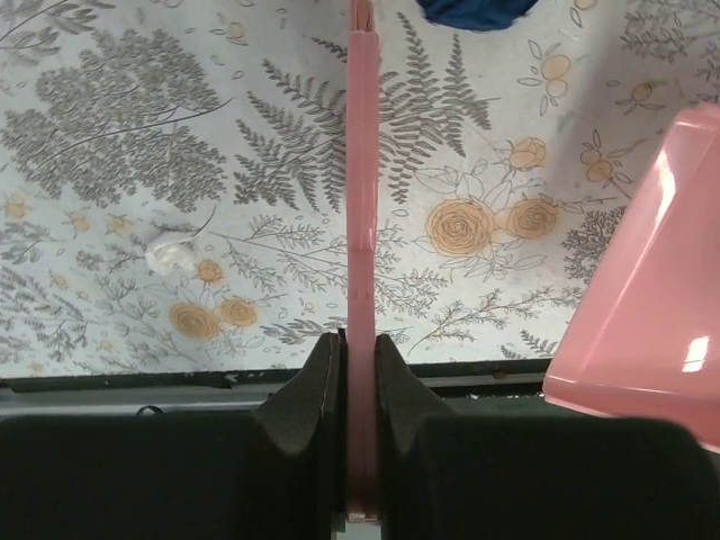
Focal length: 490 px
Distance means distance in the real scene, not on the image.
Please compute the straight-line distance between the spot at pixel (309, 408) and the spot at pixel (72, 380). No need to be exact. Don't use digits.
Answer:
Forty-seven centimetres.
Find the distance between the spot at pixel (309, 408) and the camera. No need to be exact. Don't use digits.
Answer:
Eight centimetres.
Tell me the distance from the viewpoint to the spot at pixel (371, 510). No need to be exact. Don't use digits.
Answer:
Ten centimetres.
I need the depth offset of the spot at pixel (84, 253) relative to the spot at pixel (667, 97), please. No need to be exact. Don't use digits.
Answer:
Twelve centimetres.
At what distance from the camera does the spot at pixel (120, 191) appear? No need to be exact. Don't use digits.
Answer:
Thirty-one centimetres.
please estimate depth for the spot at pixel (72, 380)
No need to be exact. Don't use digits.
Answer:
Forty-six centimetres.
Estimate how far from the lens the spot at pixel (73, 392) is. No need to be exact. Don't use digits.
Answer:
Forty-seven centimetres.
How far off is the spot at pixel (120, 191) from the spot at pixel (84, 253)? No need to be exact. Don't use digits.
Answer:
Seven centimetres.
